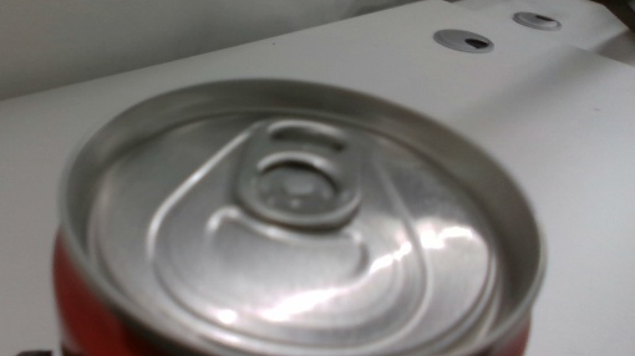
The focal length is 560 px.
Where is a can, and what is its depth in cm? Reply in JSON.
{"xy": [301, 254], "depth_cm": 21.4}
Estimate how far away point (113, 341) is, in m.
0.188
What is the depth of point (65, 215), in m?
0.214
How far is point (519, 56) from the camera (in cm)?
47.8
